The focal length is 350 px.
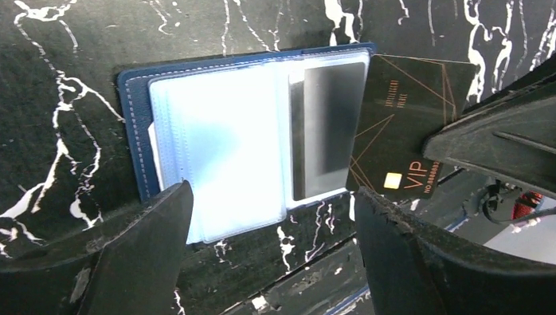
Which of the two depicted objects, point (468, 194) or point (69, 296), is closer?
point (69, 296)

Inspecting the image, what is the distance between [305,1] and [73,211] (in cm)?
16.5

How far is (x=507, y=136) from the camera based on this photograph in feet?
0.580

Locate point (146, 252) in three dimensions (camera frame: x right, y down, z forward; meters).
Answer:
(-0.038, 0.027, 0.100)

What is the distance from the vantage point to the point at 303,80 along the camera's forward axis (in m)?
0.198

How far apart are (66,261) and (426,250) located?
0.077 meters

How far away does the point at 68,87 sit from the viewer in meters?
0.148

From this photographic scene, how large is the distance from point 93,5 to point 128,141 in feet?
0.204

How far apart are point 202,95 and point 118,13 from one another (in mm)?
51

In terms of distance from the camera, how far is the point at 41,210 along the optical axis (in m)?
0.159

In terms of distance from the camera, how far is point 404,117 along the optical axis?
19.0 centimetres

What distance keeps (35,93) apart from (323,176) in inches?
6.50

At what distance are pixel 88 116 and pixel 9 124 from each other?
0.030 metres

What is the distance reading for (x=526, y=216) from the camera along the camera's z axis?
43.9cm

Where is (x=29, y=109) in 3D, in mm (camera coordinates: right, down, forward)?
(-106, -20, 144)

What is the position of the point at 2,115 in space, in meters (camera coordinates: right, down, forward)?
(-0.114, -0.017, 0.140)

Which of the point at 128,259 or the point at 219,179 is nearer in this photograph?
the point at 128,259

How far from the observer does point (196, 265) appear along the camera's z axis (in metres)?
0.215

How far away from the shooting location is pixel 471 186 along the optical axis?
0.365m

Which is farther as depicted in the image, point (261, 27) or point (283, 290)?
point (283, 290)

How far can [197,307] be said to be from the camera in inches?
8.93

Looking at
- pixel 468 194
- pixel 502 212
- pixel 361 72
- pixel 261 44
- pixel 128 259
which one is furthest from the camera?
pixel 502 212

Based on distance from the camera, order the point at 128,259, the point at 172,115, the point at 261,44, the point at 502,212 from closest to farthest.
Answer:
the point at 128,259 → the point at 172,115 → the point at 261,44 → the point at 502,212
